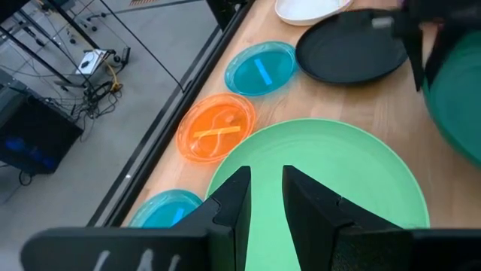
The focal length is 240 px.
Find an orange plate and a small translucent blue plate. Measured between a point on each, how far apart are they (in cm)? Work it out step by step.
Orange plate: pixel (219, 117), depth ≈ 48.0 cm
Small translucent blue plate: pixel (263, 67), depth ≈ 51.9 cm
Gap across the image ≈ 14.2 cm
Depth gap = 51.9 - 48.0 = 3.9 cm
Straight-line distance = sqrt(gap across the image^2 + depth gap^2) = sqrt(14.2^2 + 3.9^2) = 14.7 cm
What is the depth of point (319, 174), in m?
0.335
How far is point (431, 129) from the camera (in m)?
0.327
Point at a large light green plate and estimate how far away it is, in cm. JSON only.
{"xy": [326, 147], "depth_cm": 34.6}
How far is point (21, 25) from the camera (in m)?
2.832
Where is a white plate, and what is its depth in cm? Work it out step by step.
Pixel: (301, 12)
Opposite edges: (276, 12), (339, 12)
Size in pixels = 339 - 276 = 63 px
Real size ≈ 15.4 cm
Depth = focal length * real size / size in pixels = 240 * 15.4 / 63 = 58.7 cm
